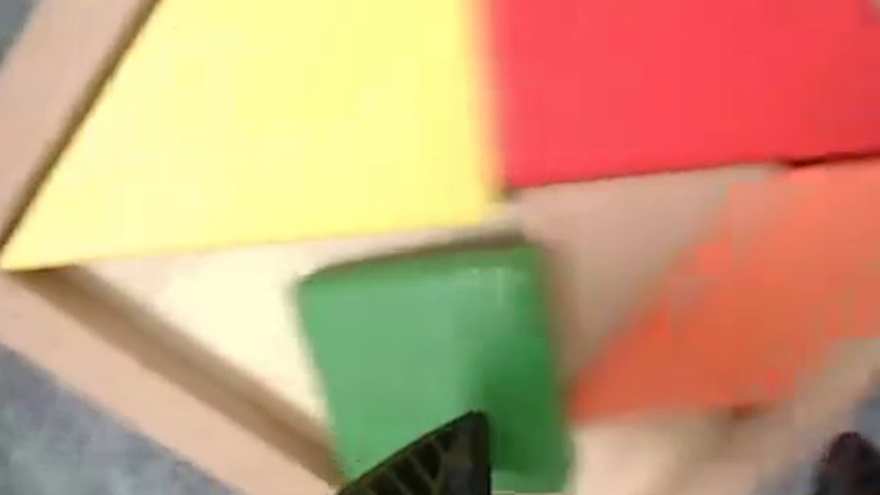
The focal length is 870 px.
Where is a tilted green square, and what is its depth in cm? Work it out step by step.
Location: (434, 350)
Edges: (324, 392), (558, 358)
Size in pixels = √((558 - 324)² + (392 - 358)²) = 236 px
Actual size ≈ 3.6 cm
Distance from the camera = focal length · actual size / size in pixels = 870 · 3.6 / 236 = 13.3 cm
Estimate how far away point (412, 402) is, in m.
0.130
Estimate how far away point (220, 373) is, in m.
0.136
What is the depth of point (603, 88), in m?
0.115
